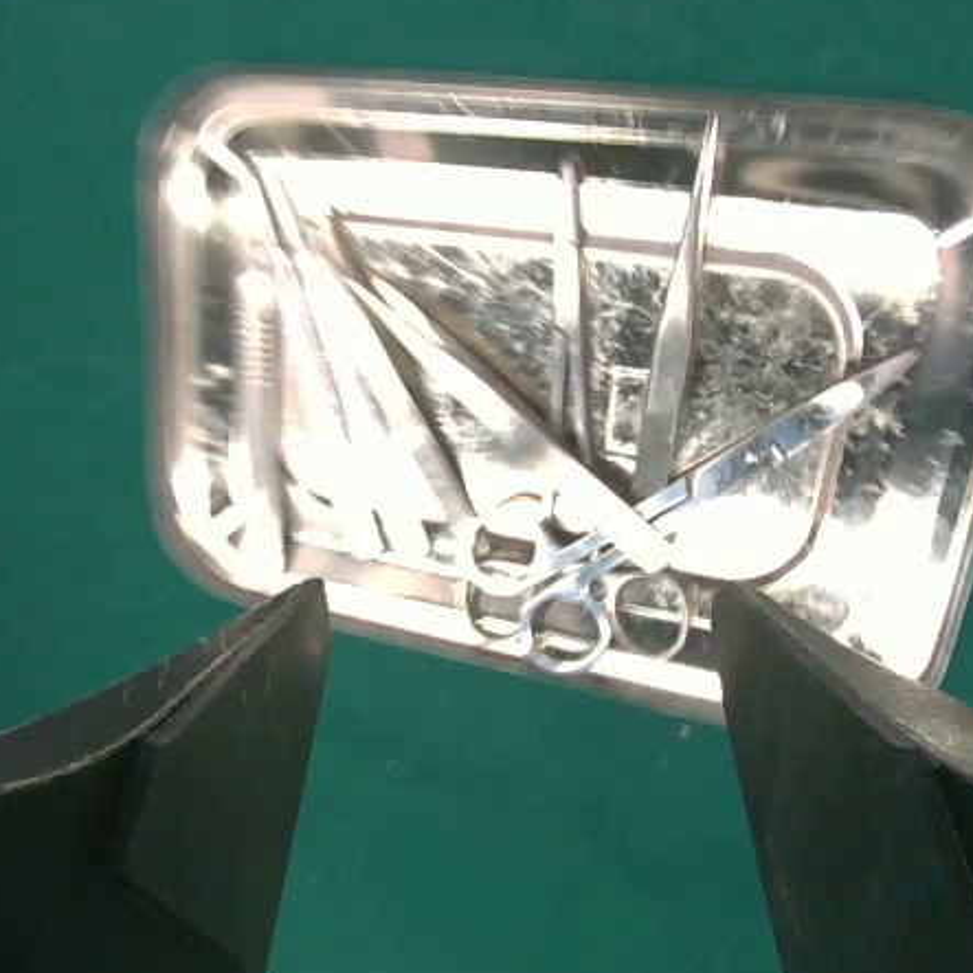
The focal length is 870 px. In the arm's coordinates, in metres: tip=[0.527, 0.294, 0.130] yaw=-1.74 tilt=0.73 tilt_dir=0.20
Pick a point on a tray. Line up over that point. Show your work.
Tray: at (466, 88)
Spot straight below the gripper: (638, 479)
Error right in the picture ~ -0.049 m
Error up in the picture ~ 0.107 m
Picture right, in the arm's axes = (cos(yaw), sin(yaw)) = (cos(-1.74), sin(-1.74)) = (-0.168, -0.986)
Picture up, in the arm's axes = (-sin(yaw), cos(yaw)) = (0.986, -0.168)
Move = error right * picture right + error up * picture up = -0.049 * (-0.168, -0.986) + 0.107 * (0.986, -0.168) = (0.114, 0.030) m
New position = tip + move = (0.527, 0.294) + (0.114, 0.030) = (0.641, 0.324) m
Length of the move = sqrt(0.114**2 + 0.030**2) = 0.118 m
Already lined up (within 0.02 m)? 0.118 >= 0.02, so no
